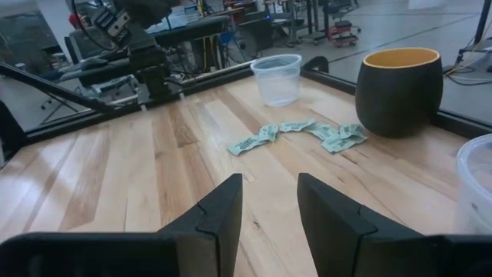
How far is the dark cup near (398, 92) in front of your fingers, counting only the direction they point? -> ~21.0cm
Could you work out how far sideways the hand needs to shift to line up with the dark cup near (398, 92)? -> 17.4cm to the right
